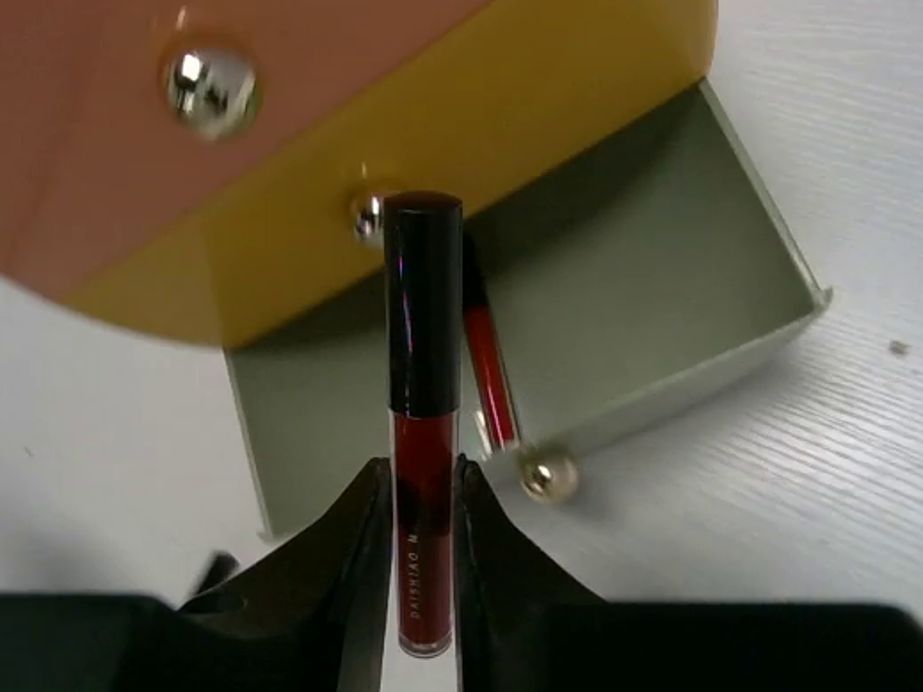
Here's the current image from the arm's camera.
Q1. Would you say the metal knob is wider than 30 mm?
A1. No

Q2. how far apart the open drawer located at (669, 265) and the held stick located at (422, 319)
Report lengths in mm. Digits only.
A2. 181

